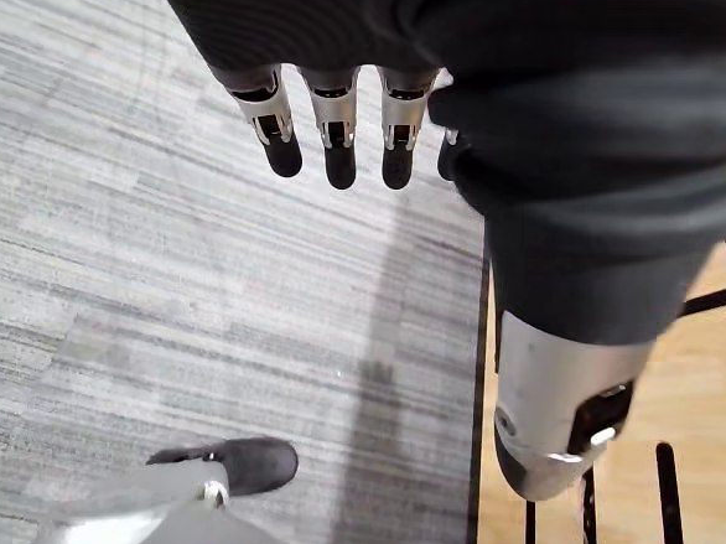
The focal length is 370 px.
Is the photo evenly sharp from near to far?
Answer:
No, parts look soft and blurry.
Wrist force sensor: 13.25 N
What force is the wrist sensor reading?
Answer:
13.25 N
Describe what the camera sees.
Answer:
A black and silver robotic hand hangs over a grey carpet, with its fingers pointing down the picture. On the right is a light wood-coloured surface with black strips or slots. Another dark-tipped, pale mechanical part shows at the lower left.
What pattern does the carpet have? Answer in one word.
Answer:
Streaked
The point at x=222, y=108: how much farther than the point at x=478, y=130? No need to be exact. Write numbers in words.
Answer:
Sixty-six centimetres.
